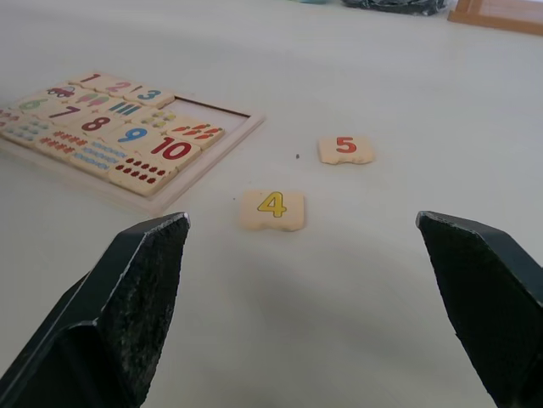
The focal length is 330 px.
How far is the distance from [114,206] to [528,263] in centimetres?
18.6

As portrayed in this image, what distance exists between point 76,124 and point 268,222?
17.7cm

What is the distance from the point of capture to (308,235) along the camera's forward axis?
0.566 feet

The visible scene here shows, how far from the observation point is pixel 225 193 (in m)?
0.198

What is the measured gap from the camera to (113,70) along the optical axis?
13.36 inches

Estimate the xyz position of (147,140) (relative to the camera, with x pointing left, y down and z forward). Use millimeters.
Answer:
(87, -43, 232)

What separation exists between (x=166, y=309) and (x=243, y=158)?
0.506 feet

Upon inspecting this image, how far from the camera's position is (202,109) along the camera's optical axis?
0.276 meters

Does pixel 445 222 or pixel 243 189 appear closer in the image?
pixel 445 222

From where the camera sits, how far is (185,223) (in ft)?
0.330

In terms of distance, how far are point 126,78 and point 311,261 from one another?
274 millimetres

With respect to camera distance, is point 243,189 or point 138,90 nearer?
point 243,189

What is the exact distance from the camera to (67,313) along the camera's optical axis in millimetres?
56

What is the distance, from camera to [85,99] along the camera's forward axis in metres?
0.283

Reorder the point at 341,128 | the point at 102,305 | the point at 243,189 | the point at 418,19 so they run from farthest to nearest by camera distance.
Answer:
the point at 418,19 → the point at 341,128 → the point at 243,189 → the point at 102,305

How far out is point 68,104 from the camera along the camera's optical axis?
275 millimetres

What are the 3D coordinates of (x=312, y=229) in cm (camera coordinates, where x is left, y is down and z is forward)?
(-2.1, 1.4, 17.6)

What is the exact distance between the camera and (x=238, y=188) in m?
0.202

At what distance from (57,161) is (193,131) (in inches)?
3.60

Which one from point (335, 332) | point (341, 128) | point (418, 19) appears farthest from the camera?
point (418, 19)

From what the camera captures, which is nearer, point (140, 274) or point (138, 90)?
point (140, 274)

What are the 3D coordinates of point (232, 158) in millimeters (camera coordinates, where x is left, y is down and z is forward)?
(26, -29, 225)
